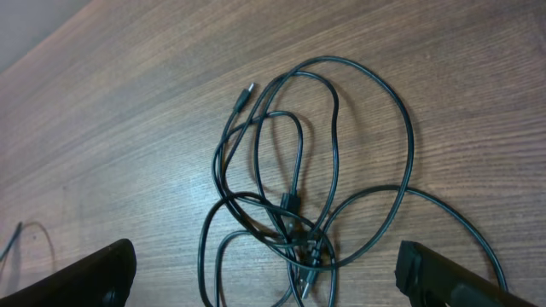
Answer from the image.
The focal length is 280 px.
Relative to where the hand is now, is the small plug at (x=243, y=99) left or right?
Left
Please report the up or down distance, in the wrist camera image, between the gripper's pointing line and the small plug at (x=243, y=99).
Up by 1.3 centimetres
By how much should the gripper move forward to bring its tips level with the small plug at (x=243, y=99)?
16.9 centimetres
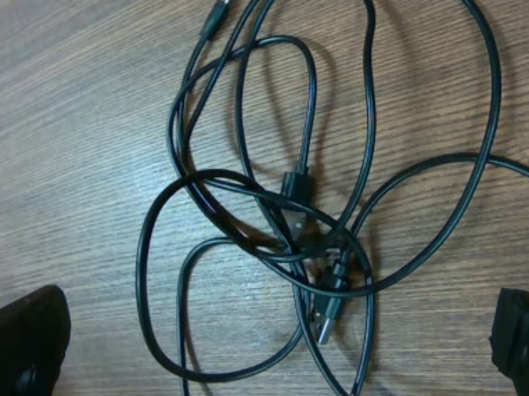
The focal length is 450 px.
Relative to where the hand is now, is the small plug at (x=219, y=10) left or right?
Left
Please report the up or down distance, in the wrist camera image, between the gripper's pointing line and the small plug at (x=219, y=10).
Up by 3.8 centimetres
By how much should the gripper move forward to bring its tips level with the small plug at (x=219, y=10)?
16.8 centimetres
